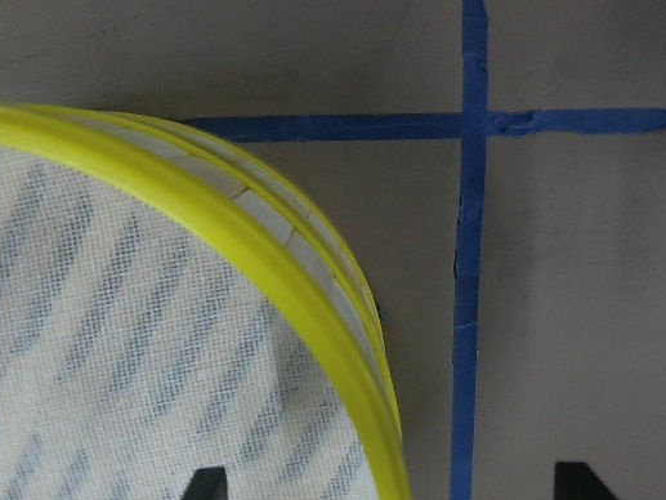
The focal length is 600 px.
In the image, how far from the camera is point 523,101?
0.231 metres

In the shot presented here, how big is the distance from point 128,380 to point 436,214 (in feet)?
0.437

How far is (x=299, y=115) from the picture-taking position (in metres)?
0.233

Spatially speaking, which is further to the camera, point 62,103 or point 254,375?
point 62,103

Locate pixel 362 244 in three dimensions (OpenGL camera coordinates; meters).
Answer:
(0.012, 0.002, -0.244)

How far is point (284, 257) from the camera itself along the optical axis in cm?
12.6

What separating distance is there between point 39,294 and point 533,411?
20.2 cm

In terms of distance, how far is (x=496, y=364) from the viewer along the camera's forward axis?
0.254 meters

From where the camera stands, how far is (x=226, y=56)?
229 mm

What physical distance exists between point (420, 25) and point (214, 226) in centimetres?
14.2

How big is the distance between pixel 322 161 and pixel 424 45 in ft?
0.192

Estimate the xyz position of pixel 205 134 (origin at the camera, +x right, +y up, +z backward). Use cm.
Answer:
(-4.6, 4.1, -21.5)

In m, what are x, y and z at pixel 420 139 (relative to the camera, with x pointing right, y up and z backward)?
(0.034, 0.043, -0.234)

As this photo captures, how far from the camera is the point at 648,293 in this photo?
24.7 centimetres

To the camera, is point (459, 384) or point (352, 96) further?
point (459, 384)

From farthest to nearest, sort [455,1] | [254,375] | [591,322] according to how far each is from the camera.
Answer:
[591,322], [455,1], [254,375]

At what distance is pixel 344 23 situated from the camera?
0.741 ft

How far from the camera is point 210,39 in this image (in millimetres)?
228

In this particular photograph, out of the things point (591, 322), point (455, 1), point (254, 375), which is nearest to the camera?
point (254, 375)

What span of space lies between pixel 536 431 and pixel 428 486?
0.055m

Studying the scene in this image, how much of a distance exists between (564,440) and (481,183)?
0.122m

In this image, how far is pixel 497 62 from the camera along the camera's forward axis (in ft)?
0.748

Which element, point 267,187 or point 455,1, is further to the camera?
point 455,1
